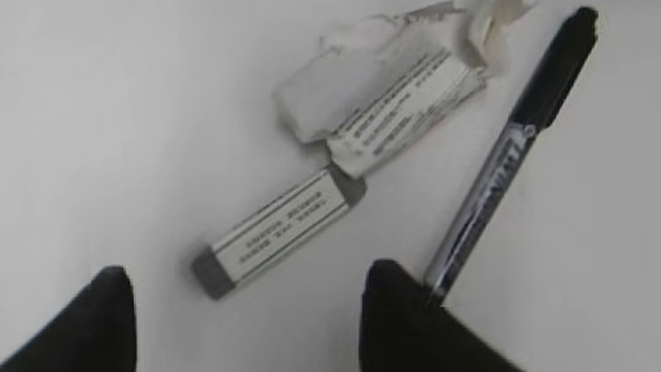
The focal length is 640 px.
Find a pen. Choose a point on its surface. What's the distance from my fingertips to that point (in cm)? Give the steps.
Where the fingertips would meet: pixel (253, 312), depth ≈ 12.1 cm
Pen: pixel (511, 151), depth ≈ 21.9 cm
Ahead = object depth − fingertip depth = 21.9 − 12.1 = 9.8 cm
Right of the fingertips ≈ 8.7 cm
Down from the fingertips ≈ -3.5 cm
Total distance = √(ahead² + right² + down²) = √(9.8² + 8.7² + (-3.5)²) = 13.6 cm
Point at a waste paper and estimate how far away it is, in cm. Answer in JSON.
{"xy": [387, 86], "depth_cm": 19.3}
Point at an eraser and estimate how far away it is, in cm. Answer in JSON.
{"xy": [277, 232], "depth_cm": 20.3}
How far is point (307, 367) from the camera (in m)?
0.215
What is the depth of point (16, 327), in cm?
19.8
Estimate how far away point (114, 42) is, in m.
0.204
